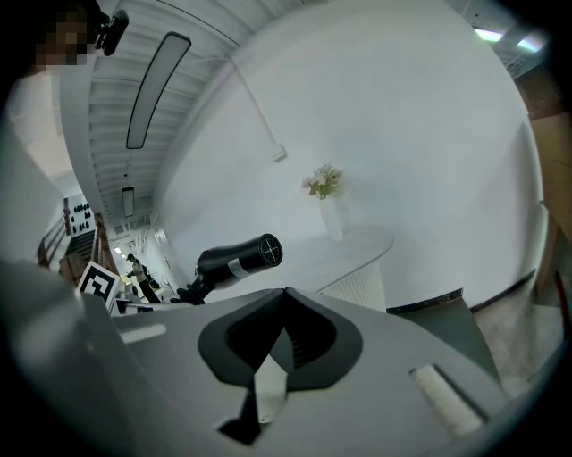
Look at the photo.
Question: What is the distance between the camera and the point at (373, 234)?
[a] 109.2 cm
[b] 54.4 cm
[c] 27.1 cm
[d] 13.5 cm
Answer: b

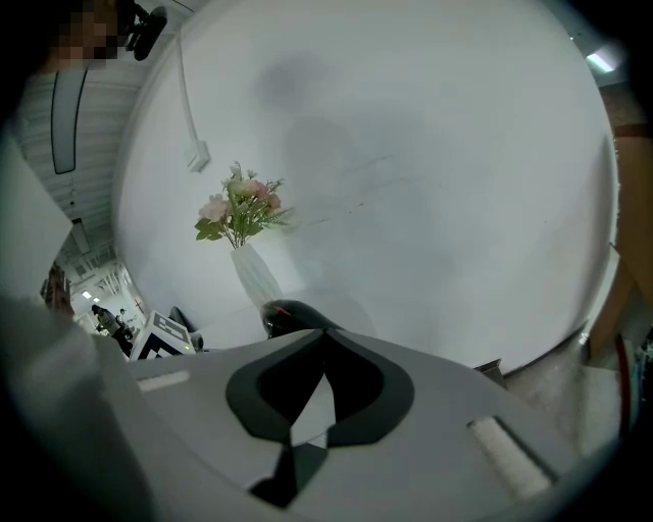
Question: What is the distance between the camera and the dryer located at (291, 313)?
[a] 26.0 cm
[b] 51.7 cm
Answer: a

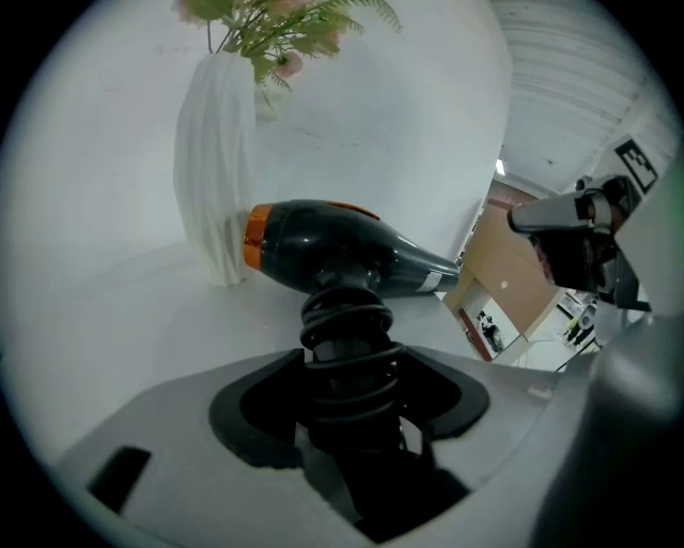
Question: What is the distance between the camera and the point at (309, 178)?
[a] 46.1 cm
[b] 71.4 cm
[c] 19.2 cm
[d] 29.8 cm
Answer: d

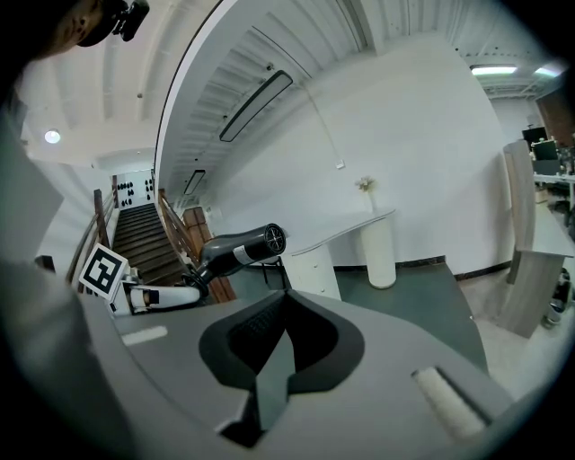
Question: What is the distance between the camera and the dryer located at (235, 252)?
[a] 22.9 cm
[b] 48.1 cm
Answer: a

